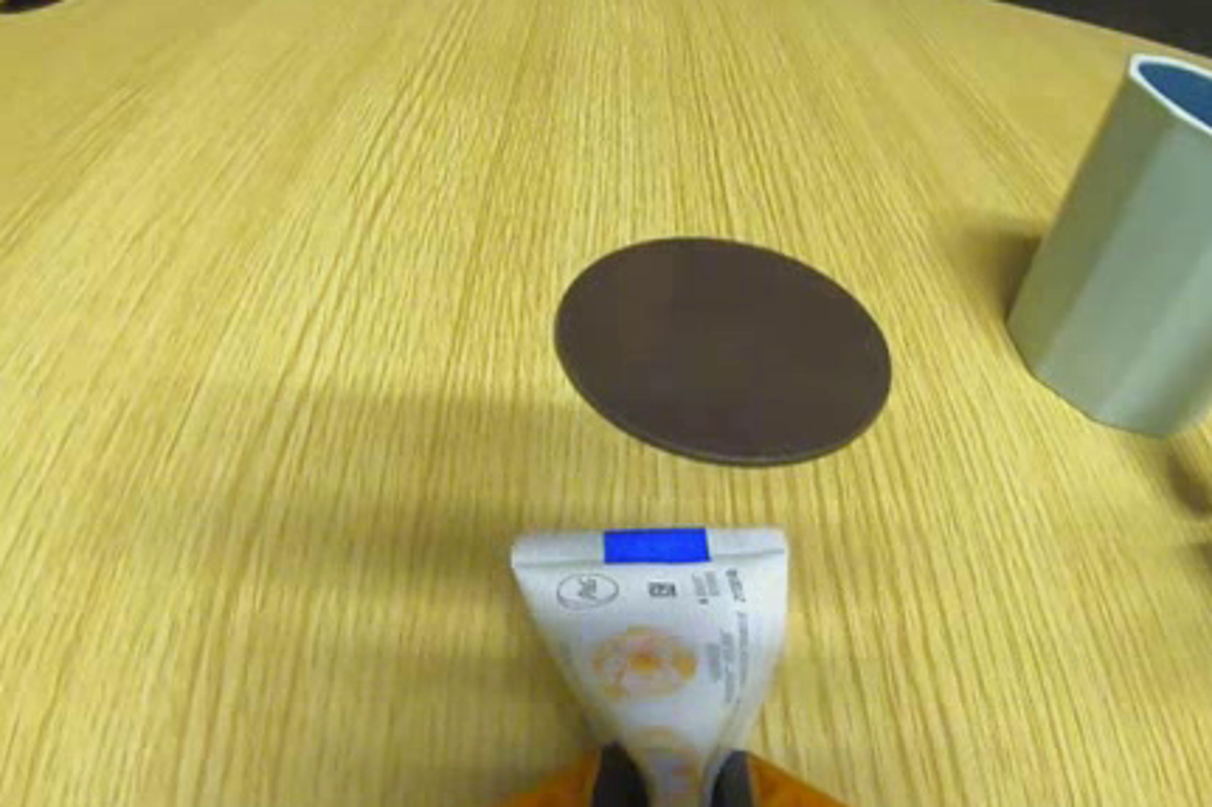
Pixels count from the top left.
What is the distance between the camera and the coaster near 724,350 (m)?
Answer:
around 0.23 m
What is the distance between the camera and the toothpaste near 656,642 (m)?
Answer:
around 0.13 m
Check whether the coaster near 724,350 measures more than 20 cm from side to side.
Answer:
no
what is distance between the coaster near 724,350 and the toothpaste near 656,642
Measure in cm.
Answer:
around 11 cm
